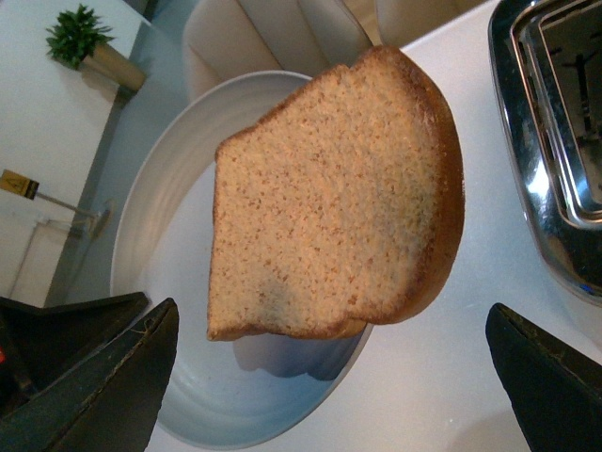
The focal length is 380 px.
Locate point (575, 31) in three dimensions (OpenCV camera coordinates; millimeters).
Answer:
(166, -121, 225)

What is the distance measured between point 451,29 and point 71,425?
64.3cm

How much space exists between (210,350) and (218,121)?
0.468ft

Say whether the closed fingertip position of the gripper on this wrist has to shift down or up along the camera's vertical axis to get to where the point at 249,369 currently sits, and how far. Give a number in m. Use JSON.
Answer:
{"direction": "down", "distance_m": 0.052}

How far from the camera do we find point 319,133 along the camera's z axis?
15.9cm

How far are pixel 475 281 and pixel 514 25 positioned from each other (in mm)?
239

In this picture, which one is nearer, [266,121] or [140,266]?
[266,121]

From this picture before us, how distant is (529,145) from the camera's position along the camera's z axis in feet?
0.678

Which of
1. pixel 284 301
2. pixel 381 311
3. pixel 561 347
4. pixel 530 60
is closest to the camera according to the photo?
pixel 561 347

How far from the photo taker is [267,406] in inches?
7.16

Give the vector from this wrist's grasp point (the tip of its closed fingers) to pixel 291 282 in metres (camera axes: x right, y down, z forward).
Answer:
(-0.012, 0.000, 0.060)

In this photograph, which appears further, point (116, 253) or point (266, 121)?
point (116, 253)

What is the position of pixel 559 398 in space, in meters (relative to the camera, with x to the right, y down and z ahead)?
(0.053, 0.035, 0.076)

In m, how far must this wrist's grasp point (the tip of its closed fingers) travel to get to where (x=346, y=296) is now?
0.038

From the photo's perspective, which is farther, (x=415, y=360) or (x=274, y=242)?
(x=415, y=360)

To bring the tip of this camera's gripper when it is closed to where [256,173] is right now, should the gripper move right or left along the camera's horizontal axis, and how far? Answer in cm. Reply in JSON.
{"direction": "left", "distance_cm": 3.0}

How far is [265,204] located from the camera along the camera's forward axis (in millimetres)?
179

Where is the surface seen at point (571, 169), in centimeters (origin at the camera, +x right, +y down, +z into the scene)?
(13.8, -3.1, 18.9)

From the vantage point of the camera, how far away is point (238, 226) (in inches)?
7.50

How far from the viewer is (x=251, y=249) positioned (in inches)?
7.16

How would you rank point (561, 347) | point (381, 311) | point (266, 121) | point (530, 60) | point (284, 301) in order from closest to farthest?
point (561, 347) < point (381, 311) < point (284, 301) < point (266, 121) < point (530, 60)

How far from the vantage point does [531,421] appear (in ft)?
0.277

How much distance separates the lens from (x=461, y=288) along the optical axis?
38.8cm

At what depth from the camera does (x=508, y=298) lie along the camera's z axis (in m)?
0.359

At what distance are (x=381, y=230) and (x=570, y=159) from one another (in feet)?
0.434

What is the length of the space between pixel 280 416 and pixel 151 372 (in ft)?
0.333
